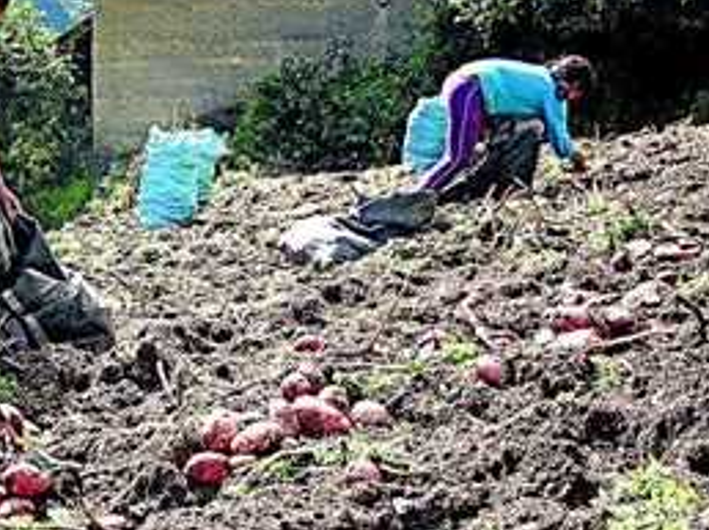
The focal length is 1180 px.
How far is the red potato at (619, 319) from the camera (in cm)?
356.2
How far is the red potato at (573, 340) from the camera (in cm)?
344.6
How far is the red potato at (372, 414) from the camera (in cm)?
320.1
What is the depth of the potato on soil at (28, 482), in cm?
305.9
